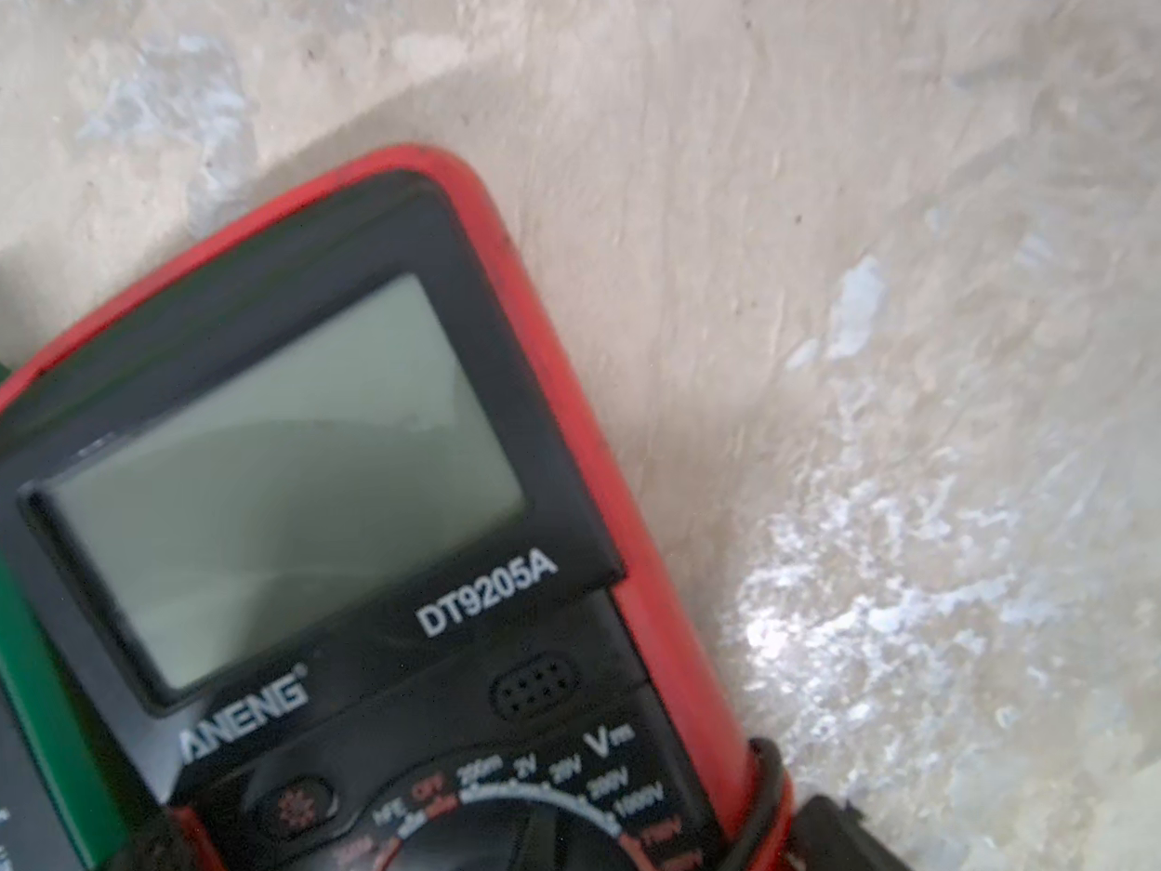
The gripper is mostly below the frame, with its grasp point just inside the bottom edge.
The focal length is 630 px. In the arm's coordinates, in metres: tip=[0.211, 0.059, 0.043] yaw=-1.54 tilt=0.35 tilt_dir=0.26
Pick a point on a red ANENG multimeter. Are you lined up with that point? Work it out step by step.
Red ANENG multimeter: pixel (292, 484)
Going straight down, the gripper lands at: (502, 853)
Error right in the image ~ -0.030 m
Error up in the image ~ 0.052 m
Image right, in the arm's axes = (cos(yaw), sin(yaw)) = (cos(-1.54), sin(-1.54)) = (0.031, -1.000)
Image up, in the arm's axes = (-sin(yaw), cos(yaw)) = (1.000, 0.031)
Move = error right * image right + error up * image up = -0.030 * (0.031, -1.000) + 0.052 * (1.000, 0.031) = (0.051, 0.032) m
Goal = tip + move = (0.211, 0.059) + (0.051, 0.032) = (0.262, 0.091) m
Distance to move = sqrt(0.051**2 + 0.032**2) = 0.060 m
Lined up (within 0.02 m)? 0.060 >= 0.02, so no
